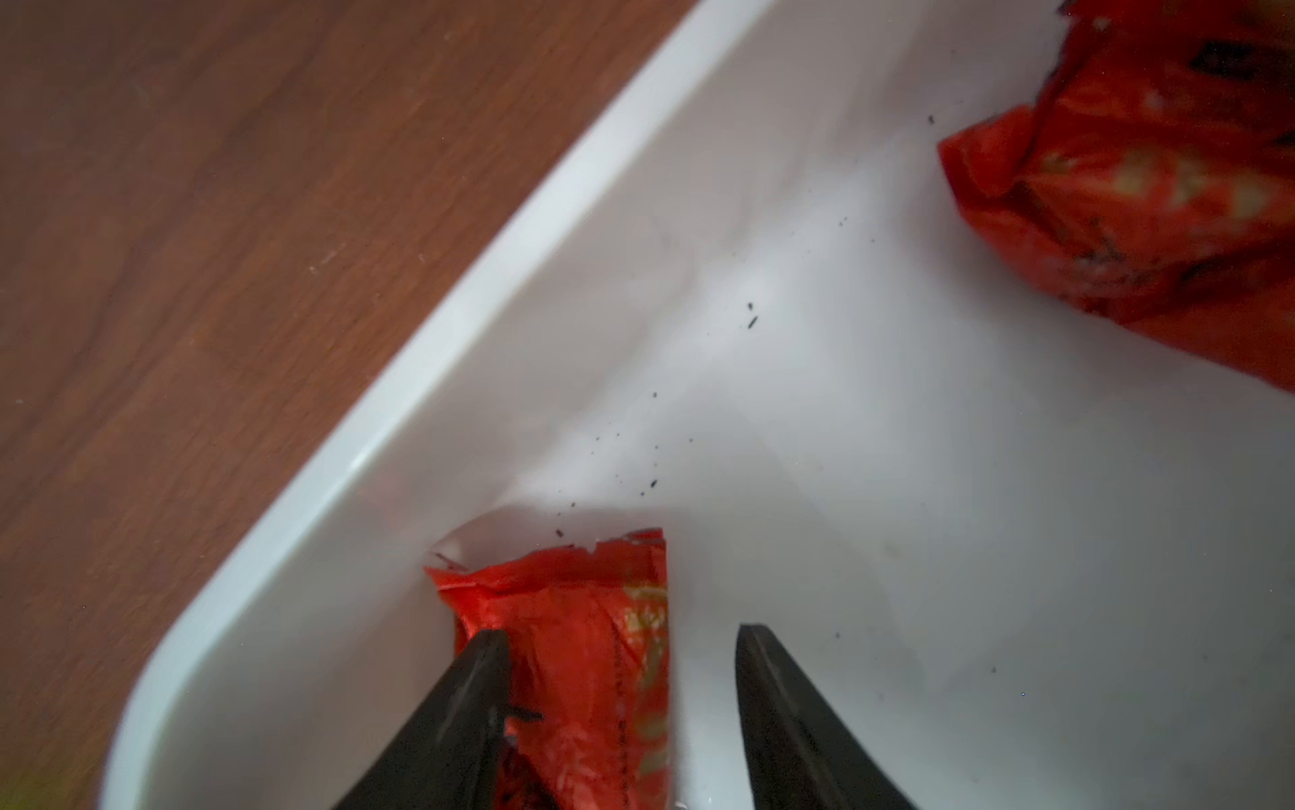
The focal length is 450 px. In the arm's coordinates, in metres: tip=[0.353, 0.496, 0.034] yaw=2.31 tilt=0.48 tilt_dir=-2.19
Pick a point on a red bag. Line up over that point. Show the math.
Red bag: at (582, 609)
Where the gripper would land: (632, 659)
Gap right in the image ≈ -0.011 m
Gap up in the image ≈ 0.010 m
Image right, in the arm's axes = (cos(yaw), sin(yaw)) = (cos(2.31), sin(2.31)) = (-0.674, 0.739)
Image up, in the arm's axes = (-sin(yaw), cos(yaw)) = (-0.739, -0.674)
Move = gap right × image right + gap up × image up = -0.011 × (-0.674, 0.739) + 0.010 × (-0.739, -0.674) = (0.000, -0.015) m
Target = tip + move = (0.353, 0.496) + (0.000, -0.015) = (0.353, 0.481) m
Distance to move = √(0.000² + (-0.015)²) = 0.015 m
Lined up before moving (within 0.02 m)? 0.015 < 0.02, so yes
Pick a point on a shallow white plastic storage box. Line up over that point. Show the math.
Shallow white plastic storage box: at (978, 491)
Where the gripper would land: (632, 659)
Gap right in the image ≈ 0.075 m
Gap up in the image ≈ 0.032 m
Image right, in the arm's axes = (cos(yaw), sin(yaw)) = (cos(2.31), sin(2.31)) = (-0.674, 0.739)
Image up, in the arm's axes = (-sin(yaw), cos(yaw)) = (-0.739, -0.674)
Move = gap right × image right + gap up × image up = 0.075 × (-0.674, 0.739) + 0.032 × (-0.739, -0.674) = (-0.074, 0.034) m
Target = tip + move = (0.353, 0.496) + (-0.074, 0.034) = (0.279, 0.530) m
Distance to move = √((-0.074)² + 0.034²) = 0.081 m
Lined up before moving (within 0.02 m)? 0.081 ≥ 0.02, so no
